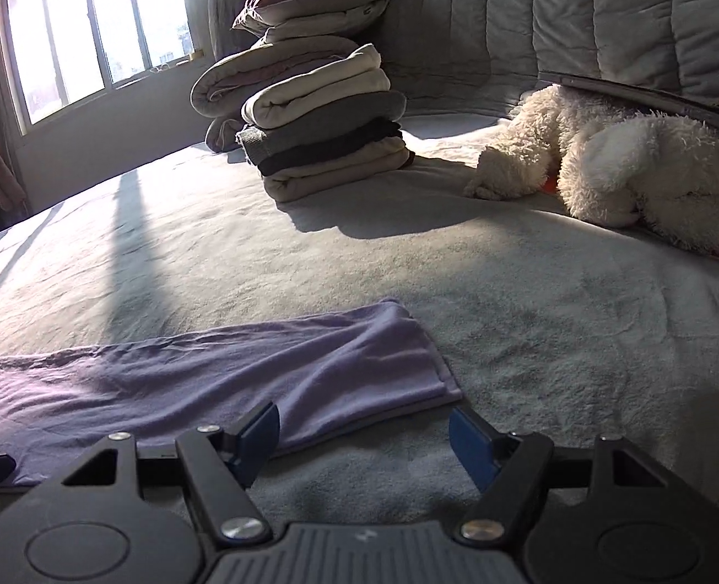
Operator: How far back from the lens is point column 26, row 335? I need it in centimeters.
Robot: 33.2
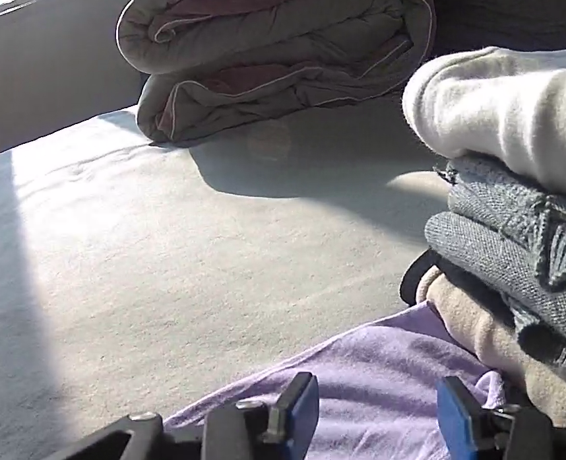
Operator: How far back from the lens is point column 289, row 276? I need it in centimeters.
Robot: 31.9
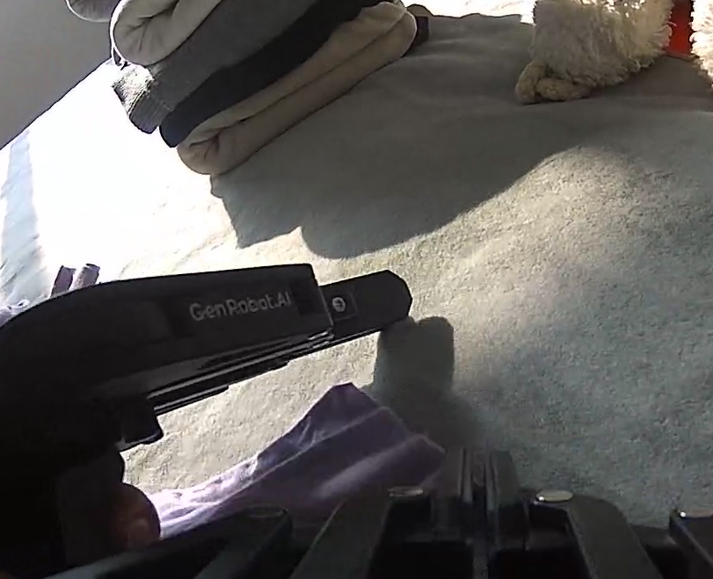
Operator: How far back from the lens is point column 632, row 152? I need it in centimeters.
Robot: 23.4
